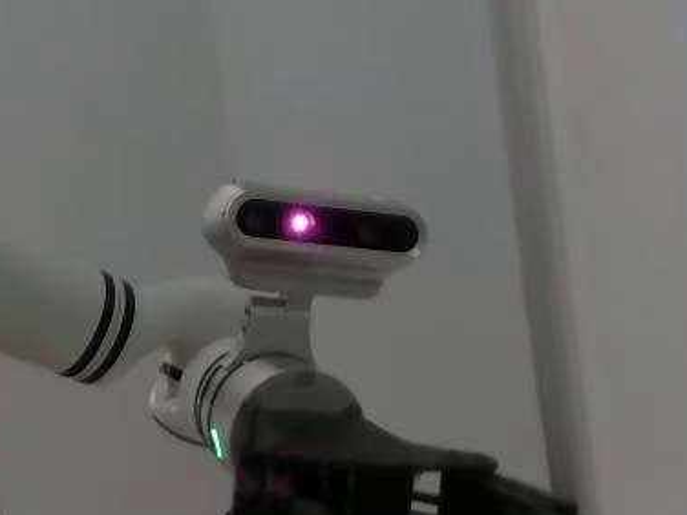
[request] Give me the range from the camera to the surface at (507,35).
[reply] I'd say 1.52m.
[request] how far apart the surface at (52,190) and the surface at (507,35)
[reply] I'd say 0.67m.
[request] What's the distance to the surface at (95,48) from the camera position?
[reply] It's roughly 1.56m from the lens.
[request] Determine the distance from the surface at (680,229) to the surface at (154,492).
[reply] My estimate is 0.84m.
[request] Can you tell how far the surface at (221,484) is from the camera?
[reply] 1.57m from the camera.
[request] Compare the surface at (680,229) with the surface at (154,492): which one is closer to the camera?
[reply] Pretty sure it's the surface at (680,229).
